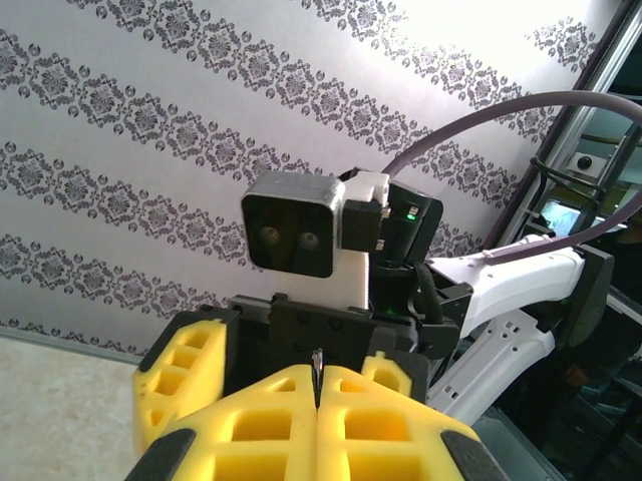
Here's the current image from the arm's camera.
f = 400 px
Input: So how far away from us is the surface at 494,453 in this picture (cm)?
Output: That's 77.6 centimeters.
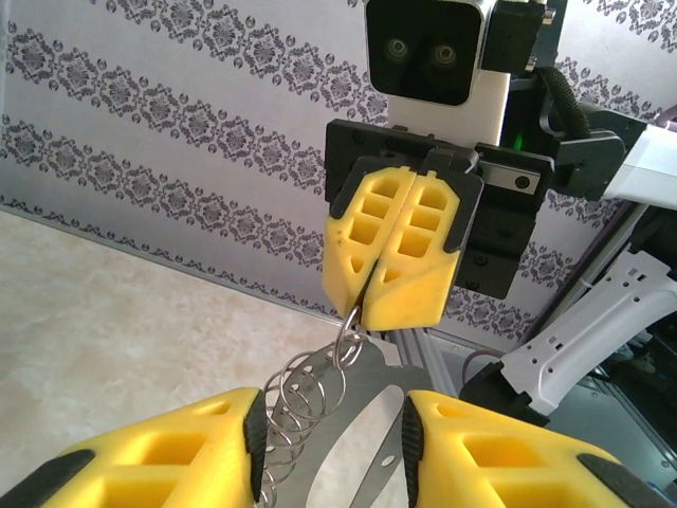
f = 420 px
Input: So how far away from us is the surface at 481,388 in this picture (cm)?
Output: That's 48.2 centimeters.
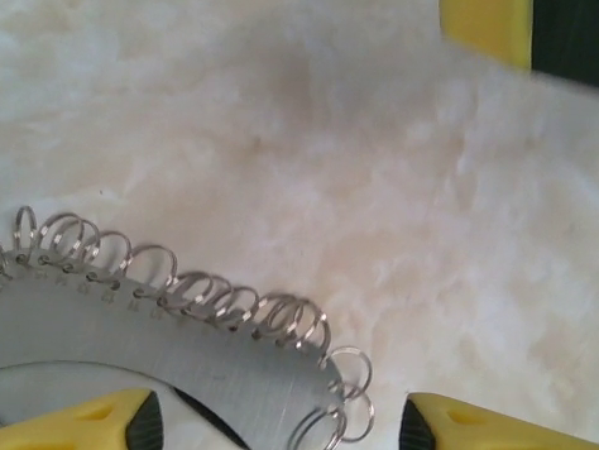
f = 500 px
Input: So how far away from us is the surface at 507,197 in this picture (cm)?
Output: That's 27.8 centimeters.
